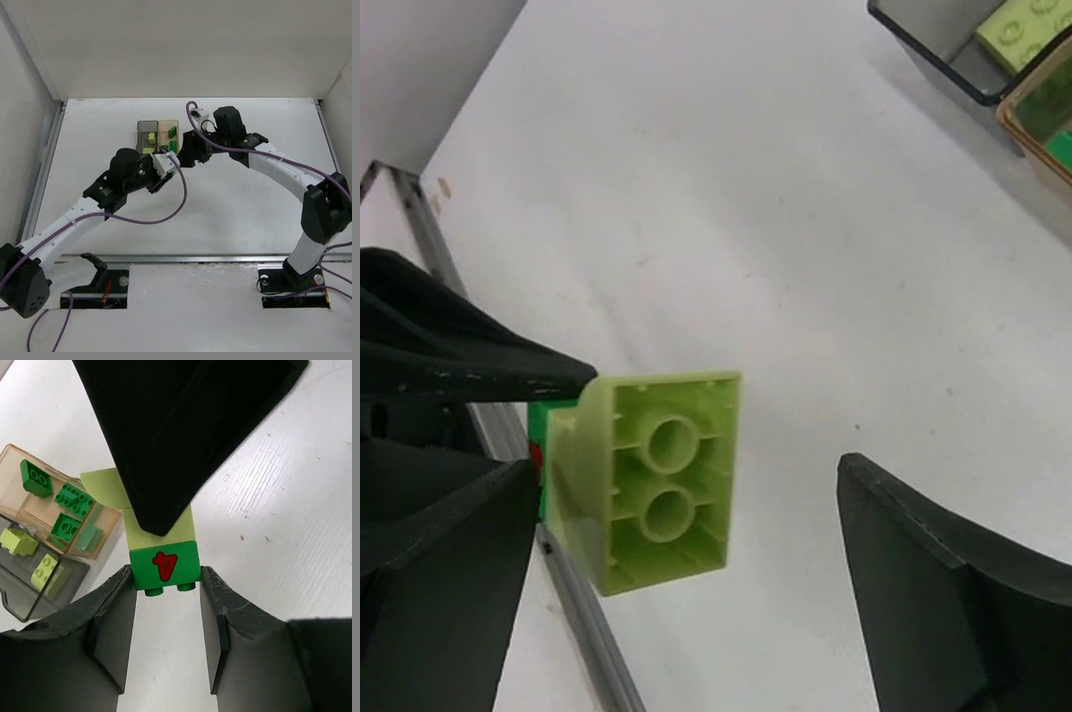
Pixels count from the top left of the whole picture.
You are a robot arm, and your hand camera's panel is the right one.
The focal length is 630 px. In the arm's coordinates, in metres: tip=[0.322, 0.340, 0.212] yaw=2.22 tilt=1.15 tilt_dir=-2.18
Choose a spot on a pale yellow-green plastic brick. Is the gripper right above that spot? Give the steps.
Pale yellow-green plastic brick: pixel (651, 481)
Where the gripper would land: (687, 469)
Gap right in the picture ≈ -0.002 m
Gap up in the picture ≈ -0.004 m
Picture right, in the arm's axes = (cos(yaw), sin(yaw)) = (cos(2.22), sin(2.22)) = (-0.605, 0.797)
Picture up, in the arm's axes = (-sin(yaw), cos(yaw)) = (-0.797, -0.605)
Move = gap right * picture right + gap up * picture up = -0.002 * (-0.605, 0.797) + (-0.004) * (-0.797, -0.605) = (0.004, 0.001) m
Target = tip + move = (0.322, 0.340) + (0.004, 0.001) = (0.326, 0.341) m
Length of the move = sqrt(0.004^2 + 0.001^2) = 0.004 m
Lined up (within 0.02 m)? 0.004 < 0.02, so yes
